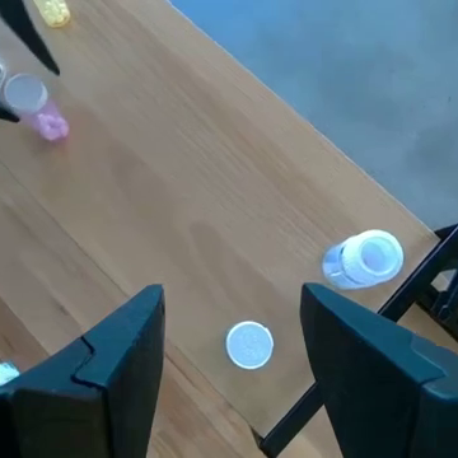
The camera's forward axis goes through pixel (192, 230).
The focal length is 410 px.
Query: Where does the white bottle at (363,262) lie, in inches, relative to the point between the gripper's closed fingertips? Use camera axes x right, y down, z forward.
Result: (3.5, 0.0, 5.4)
